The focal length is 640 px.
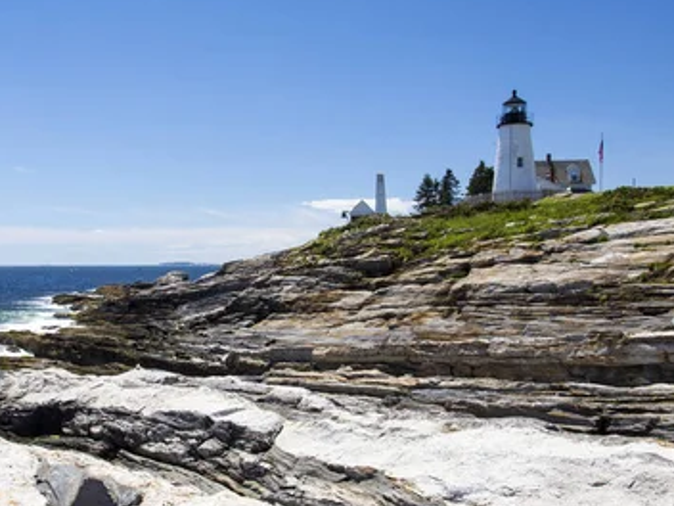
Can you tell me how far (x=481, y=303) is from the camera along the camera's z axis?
25.8 m

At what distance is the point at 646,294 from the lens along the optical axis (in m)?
22.8

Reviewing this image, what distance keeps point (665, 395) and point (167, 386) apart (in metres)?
15.9

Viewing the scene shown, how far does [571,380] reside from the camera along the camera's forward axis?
20899 mm

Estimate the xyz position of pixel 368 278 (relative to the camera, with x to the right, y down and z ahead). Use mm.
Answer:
(1539, 1353, 33240)

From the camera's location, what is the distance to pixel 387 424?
18.6 metres

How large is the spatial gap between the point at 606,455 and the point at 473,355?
7.20 m

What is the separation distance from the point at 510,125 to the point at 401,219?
1465 cm

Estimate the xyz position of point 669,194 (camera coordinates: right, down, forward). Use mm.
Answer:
(17838, -3127, 37067)

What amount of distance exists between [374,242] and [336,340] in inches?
551

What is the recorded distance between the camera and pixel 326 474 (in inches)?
654

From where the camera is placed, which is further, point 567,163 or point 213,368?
point 567,163

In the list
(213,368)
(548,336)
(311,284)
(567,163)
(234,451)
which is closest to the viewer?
(234,451)

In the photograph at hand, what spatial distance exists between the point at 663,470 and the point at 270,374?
14.5m

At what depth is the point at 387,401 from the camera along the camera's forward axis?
2092 cm

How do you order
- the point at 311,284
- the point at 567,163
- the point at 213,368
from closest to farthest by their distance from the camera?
the point at 213,368
the point at 311,284
the point at 567,163

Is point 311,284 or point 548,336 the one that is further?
point 311,284

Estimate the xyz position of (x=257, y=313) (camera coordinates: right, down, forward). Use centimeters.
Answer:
(-439, 332, 3468)

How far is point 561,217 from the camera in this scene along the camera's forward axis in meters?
35.7

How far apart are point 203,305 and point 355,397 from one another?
20.0 m

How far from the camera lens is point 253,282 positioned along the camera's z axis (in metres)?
38.1

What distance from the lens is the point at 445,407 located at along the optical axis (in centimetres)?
2008
